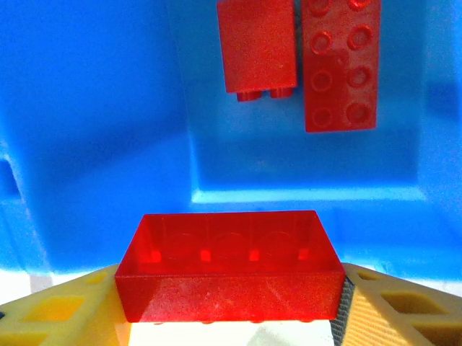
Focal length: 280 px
What depth would a depth sensor at the camera report for the red brick seen at (217, 245)? (Unit: metres) No need to be exact. Return JSON.
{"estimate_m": 0.09}
What depth would a depth sensor at the camera report for the spot at (84, 132)? (Unit: metres) No need to be exact. Return JSON.
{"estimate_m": 0.10}
What depth would a depth sensor at the camera report for the spot at (282, 121)? (Unit: metres) No need to be exact. Return JSON.
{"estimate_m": 0.16}
What depth would a depth sensor at the camera report for the spot at (133, 70)? (Unit: metres) No need to be exact. Return JSON.
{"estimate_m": 0.12}
What depth would a depth sensor at the camera report for the spot at (434, 25)? (Unit: metres) No need to be exact. Return JSON.
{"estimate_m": 0.13}
What depth would a depth sensor at the camera report for the spot at (108, 317)? (Unit: metres) No need to be exact. Return JSON.
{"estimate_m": 0.07}
